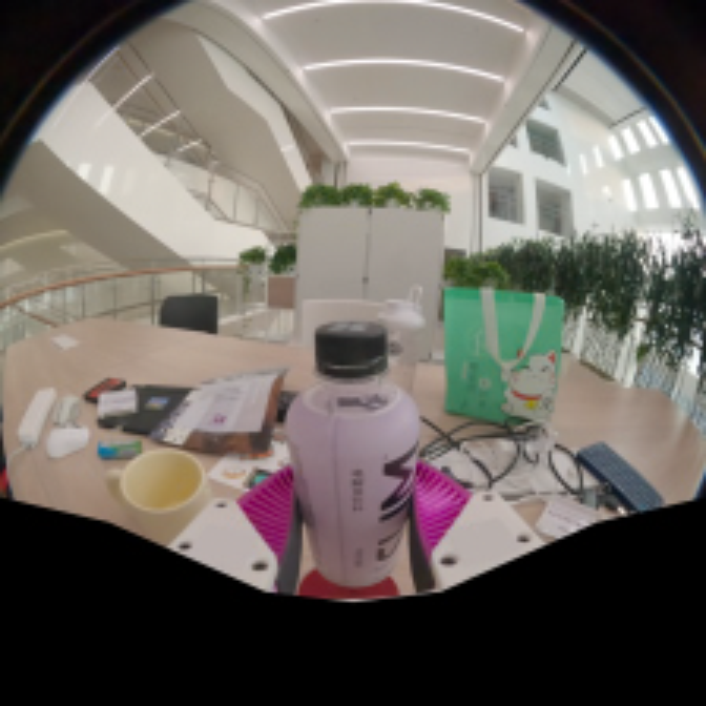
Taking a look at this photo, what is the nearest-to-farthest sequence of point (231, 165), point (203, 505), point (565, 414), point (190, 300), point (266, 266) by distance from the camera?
1. point (203, 505)
2. point (565, 414)
3. point (190, 300)
4. point (266, 266)
5. point (231, 165)

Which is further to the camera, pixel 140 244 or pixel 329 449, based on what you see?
pixel 140 244

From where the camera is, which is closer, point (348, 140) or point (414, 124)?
point (414, 124)

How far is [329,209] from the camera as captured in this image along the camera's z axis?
2.73 m

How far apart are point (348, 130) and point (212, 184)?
11.595 feet

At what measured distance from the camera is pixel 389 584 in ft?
0.59

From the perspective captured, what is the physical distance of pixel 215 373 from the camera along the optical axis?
25.28 inches

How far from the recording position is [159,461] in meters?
0.21

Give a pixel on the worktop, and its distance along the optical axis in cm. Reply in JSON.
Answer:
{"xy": [190, 354], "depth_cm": 75.9}

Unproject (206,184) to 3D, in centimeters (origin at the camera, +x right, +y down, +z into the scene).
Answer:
(-269.2, -303.2, 374.4)

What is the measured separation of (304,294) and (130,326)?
2084 mm

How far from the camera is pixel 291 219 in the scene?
615.3 centimetres

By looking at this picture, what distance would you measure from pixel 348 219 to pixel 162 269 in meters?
2.95

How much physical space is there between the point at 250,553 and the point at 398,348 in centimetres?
43.6

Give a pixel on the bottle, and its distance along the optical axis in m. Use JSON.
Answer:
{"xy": [354, 458], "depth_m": 0.085}

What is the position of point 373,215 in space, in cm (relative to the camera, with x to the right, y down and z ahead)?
(19.8, -143.7, 267.1)

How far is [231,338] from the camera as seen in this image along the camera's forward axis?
3.231 feet

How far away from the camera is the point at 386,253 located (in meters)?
2.75

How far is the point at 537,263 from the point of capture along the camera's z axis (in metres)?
3.27
